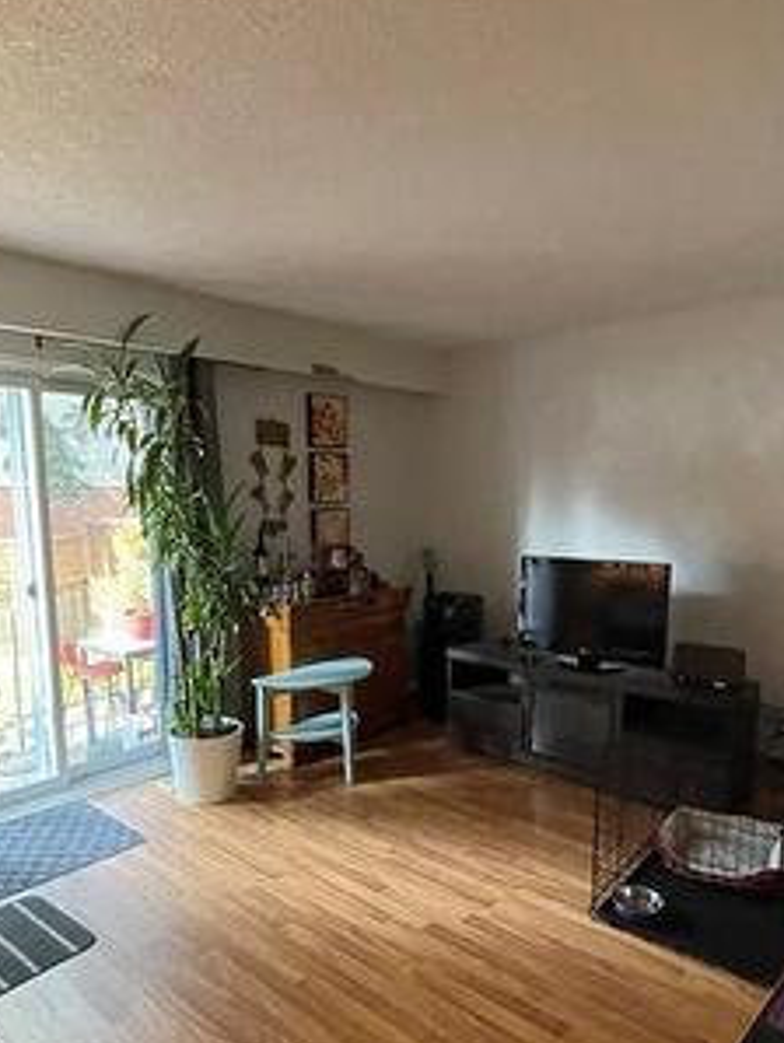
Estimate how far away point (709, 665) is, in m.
3.191
